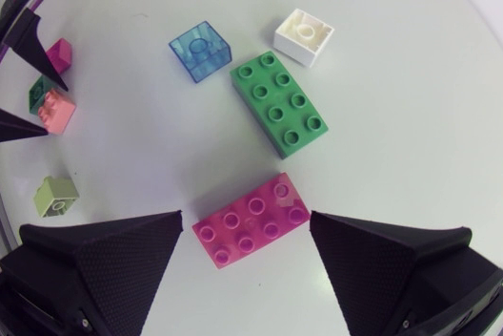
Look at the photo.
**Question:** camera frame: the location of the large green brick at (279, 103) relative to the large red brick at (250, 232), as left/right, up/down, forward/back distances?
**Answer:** Right by 1.7 centimetres, up by 7.4 centimetres and forward by 0.6 centimetres.

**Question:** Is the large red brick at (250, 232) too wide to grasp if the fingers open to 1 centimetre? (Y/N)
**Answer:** Y.

